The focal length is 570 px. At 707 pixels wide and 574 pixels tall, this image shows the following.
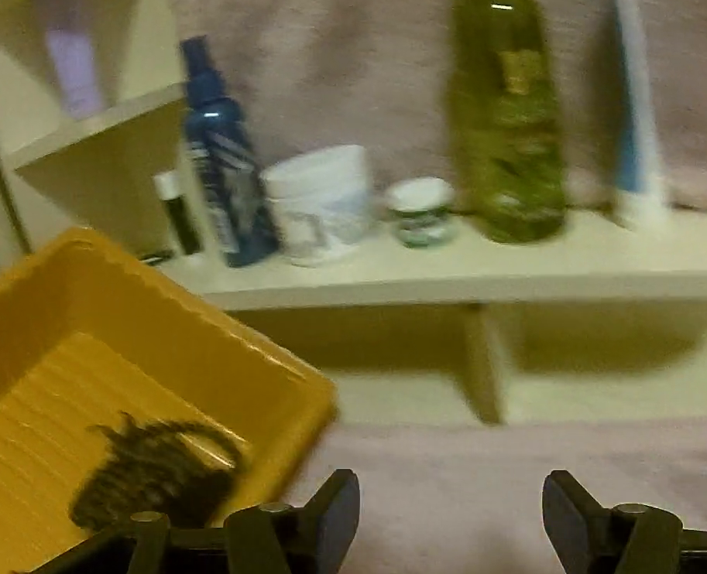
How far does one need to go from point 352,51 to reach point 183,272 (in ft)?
0.63

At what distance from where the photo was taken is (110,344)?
14.69 inches

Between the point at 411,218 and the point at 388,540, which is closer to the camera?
the point at 388,540

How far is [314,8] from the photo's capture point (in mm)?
323

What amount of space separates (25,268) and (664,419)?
0.39 meters

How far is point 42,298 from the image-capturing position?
13.56 inches

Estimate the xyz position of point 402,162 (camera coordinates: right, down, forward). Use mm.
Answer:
(28, -76, 348)

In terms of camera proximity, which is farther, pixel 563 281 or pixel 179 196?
pixel 179 196

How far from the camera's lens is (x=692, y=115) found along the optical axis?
0.861ft

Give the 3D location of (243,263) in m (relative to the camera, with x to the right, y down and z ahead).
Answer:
(-0.072, -0.016, 0.376)

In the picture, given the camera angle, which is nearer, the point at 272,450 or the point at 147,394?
the point at 272,450

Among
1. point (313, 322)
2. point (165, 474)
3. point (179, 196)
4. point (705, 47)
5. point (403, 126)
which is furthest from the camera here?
point (313, 322)

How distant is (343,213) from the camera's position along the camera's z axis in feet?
1.07

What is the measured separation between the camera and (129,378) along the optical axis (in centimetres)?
36.7

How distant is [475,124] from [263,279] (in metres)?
0.15

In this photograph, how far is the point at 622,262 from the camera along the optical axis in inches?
9.93

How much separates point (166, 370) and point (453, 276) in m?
0.20

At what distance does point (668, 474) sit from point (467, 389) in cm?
14.3

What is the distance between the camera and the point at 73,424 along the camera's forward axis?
32.7 cm

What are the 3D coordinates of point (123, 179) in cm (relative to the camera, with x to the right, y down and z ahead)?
(-20.0, -9.4, 47.1)

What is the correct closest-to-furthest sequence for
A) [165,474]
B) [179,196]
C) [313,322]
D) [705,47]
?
[705,47]
[165,474]
[179,196]
[313,322]

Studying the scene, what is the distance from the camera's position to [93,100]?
37.4cm

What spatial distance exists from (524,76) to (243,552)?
249 millimetres
